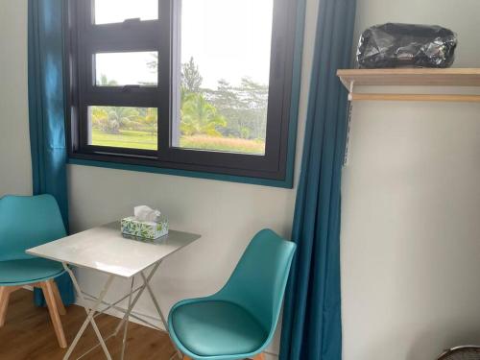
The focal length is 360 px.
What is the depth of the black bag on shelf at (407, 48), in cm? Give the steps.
Edge pixels: (357, 45), (457, 43)
Real size ≈ 34.3 cm
Size in pixels = sqrt((457 - 357)^2 + (45 - 43)^2) = 100 px
Distance from the camera = focal length * real size / size in pixels = 360 * 34.3 / 100 = 123.5 cm
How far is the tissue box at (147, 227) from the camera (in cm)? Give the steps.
Edge pixels: (120, 226), (168, 231)
Real size ≈ 25.2 cm
Size in pixels = sqrt((168 - 120)^2 + (231 - 226)^2) = 48 px
Distance from the camera = focal length * real size / size in pixels = 360 * 25.2 / 48 = 189.0 cm
